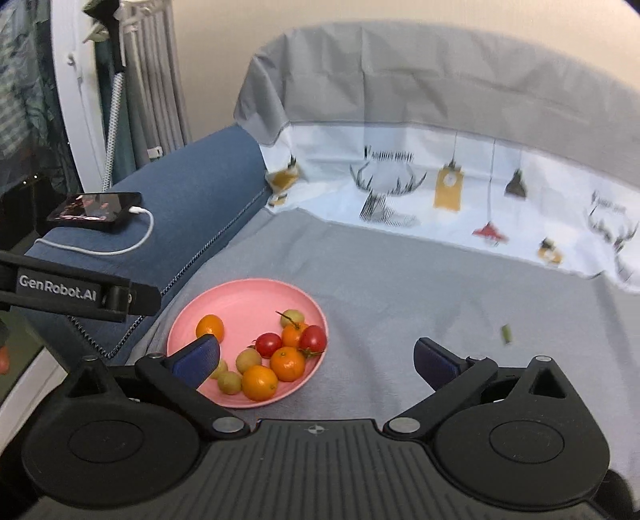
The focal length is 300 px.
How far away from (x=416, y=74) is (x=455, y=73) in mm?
90

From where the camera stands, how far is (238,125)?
2.218 ft

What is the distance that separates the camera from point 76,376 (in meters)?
0.065

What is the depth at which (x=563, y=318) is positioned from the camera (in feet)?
1.138

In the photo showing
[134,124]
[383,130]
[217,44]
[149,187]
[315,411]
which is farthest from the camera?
[217,44]

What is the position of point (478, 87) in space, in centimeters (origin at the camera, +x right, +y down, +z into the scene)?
(34.8, -39.1, 49.3)

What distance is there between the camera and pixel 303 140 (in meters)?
0.658

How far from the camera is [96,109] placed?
712mm

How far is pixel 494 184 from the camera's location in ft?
1.904

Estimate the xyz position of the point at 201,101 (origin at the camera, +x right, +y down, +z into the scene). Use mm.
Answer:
(-417, -602, 904)

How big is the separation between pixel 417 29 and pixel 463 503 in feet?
2.502

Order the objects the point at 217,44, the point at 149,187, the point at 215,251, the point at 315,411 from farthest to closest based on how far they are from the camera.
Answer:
the point at 217,44, the point at 215,251, the point at 149,187, the point at 315,411

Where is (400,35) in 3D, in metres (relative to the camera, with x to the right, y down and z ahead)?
(0.185, -0.524, 0.504)

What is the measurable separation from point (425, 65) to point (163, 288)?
2.170 feet

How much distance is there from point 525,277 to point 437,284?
177mm

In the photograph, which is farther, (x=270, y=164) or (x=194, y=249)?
(x=270, y=164)

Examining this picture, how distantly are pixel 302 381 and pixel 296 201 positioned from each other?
43.9 centimetres

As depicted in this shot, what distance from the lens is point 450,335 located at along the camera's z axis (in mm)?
356

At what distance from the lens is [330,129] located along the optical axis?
637 mm

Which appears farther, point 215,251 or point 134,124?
point 134,124

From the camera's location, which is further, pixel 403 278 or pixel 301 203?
pixel 301 203

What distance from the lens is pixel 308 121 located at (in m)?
0.634

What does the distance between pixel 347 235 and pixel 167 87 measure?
848 millimetres
